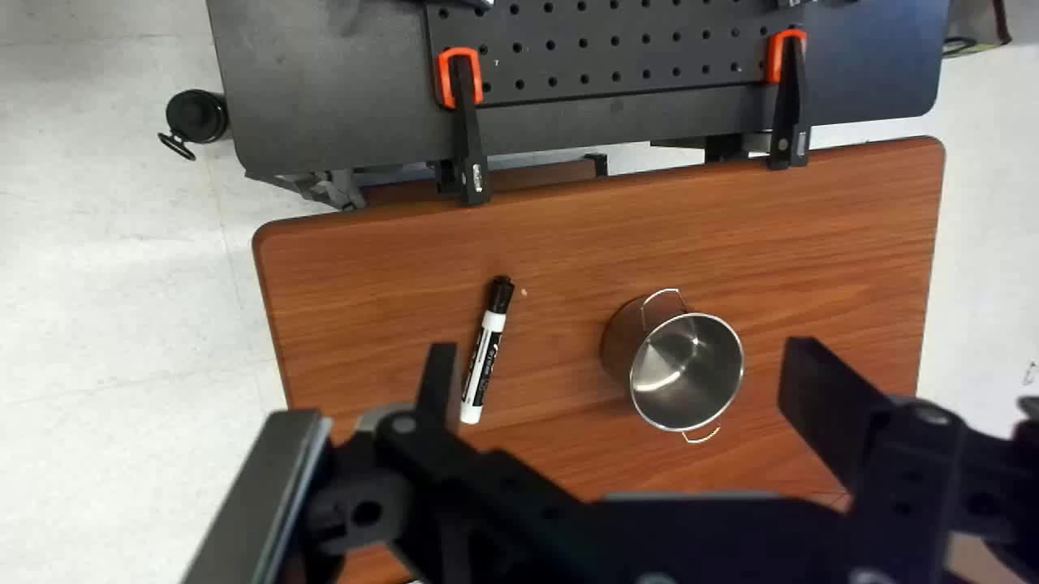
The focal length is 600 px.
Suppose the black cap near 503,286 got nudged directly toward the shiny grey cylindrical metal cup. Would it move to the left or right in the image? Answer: Right
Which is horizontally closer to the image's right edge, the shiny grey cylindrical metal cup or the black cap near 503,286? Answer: The shiny grey cylindrical metal cup
